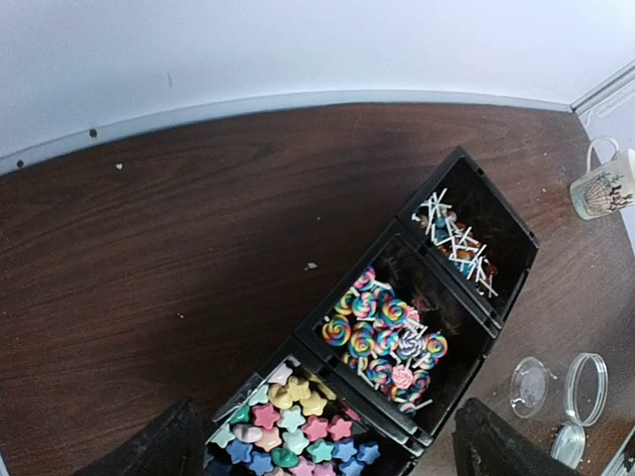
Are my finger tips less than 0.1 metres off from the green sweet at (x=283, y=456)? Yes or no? No.
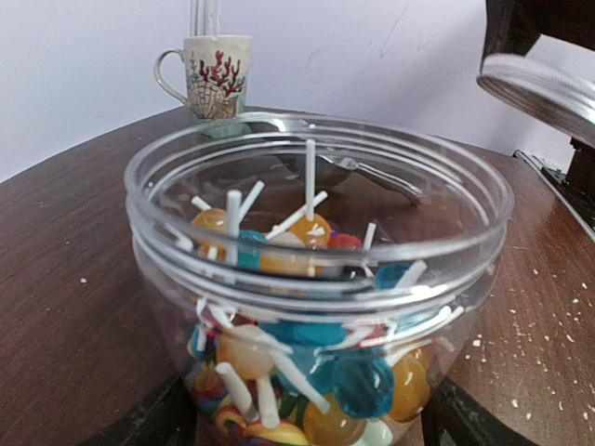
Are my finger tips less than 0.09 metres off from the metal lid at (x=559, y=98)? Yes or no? No.
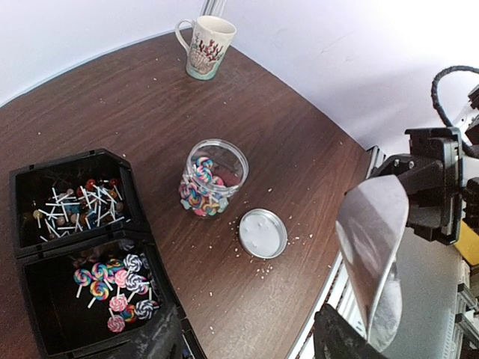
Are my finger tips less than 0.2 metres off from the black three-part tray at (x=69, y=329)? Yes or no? No.
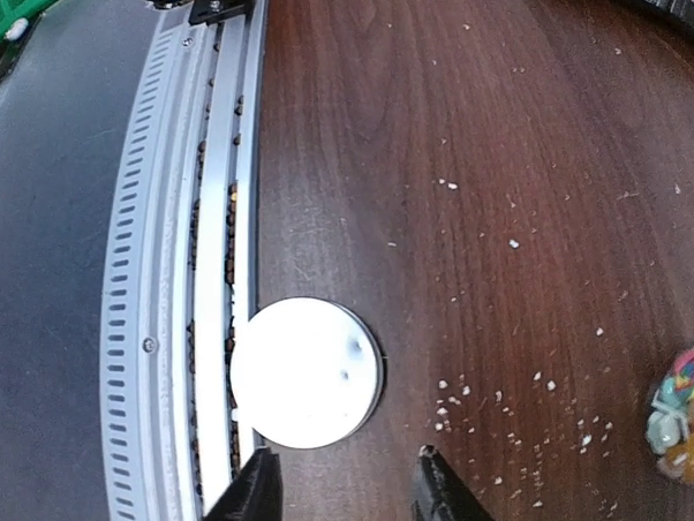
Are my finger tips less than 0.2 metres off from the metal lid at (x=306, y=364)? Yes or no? Yes.
